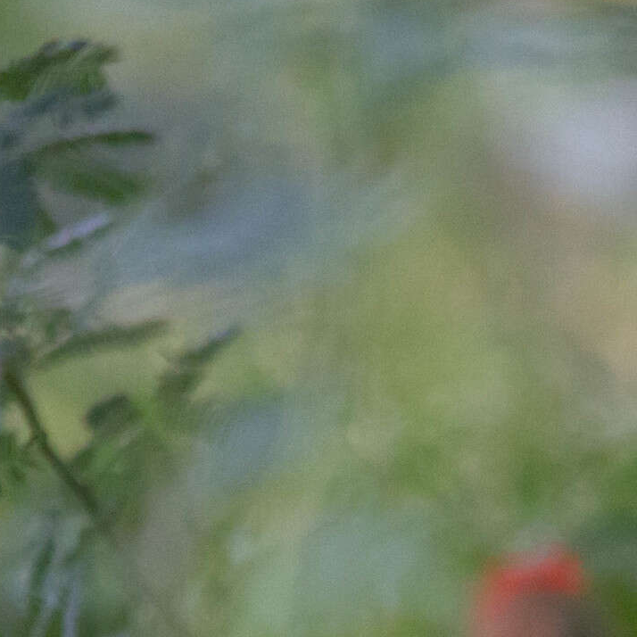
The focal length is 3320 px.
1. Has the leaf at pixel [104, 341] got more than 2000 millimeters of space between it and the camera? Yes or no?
no
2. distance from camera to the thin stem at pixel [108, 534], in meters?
1.149 meters
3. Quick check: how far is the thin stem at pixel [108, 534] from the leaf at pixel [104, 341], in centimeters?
6.7 centimeters
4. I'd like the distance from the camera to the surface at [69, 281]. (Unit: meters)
1.154 meters
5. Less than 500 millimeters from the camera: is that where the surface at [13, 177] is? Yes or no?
no
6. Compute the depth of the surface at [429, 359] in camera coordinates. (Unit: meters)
1.145 meters
